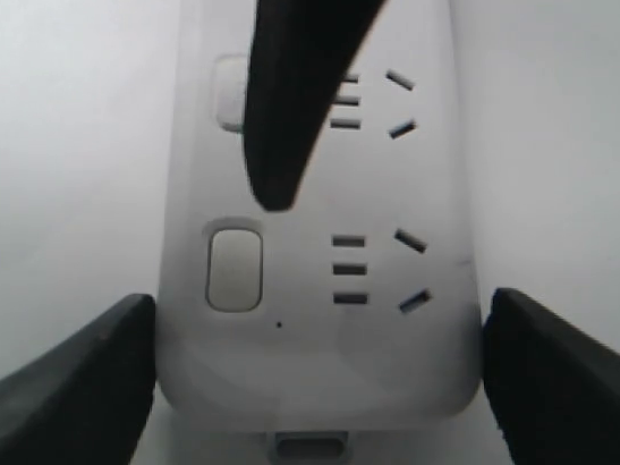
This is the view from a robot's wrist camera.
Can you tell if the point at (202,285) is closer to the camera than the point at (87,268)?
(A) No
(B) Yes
B

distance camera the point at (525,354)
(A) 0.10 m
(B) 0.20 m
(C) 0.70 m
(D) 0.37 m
A

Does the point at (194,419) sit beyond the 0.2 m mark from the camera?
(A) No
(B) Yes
A

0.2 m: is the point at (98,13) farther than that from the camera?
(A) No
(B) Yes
A

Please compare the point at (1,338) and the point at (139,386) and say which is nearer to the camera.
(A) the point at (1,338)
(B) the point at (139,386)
B

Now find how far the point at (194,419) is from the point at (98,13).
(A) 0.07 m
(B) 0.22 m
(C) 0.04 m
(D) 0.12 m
D

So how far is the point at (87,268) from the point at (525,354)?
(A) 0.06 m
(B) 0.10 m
B

